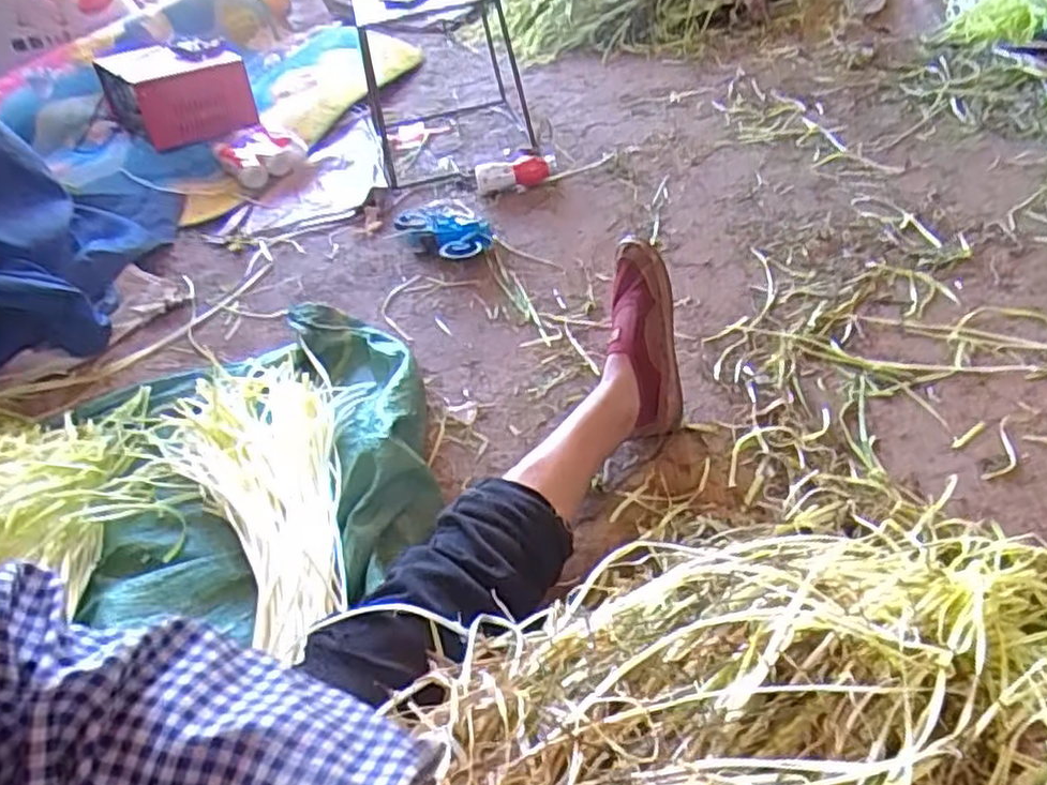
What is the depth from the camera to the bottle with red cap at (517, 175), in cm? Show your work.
Edges: (475, 182), (550, 167)
Actual size across the view ≈ 13.9 cm
Apparent size = √((550 − 475)² + (182 − 167)²) = 76 px
Focal length ≈ 750 px
Depth = focal length × actual size / apparent size = 750 × 13.9 / 76 = 137.2 cm
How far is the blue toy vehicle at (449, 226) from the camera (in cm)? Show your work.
Edges: (396, 230), (492, 230)
Actual size across the view ≈ 15.8 cm
Apparent size = 492 − 396 = 96 px
Depth = focal length × actual size / apparent size = 750 × 15.8 / 96 = 123.4 cm
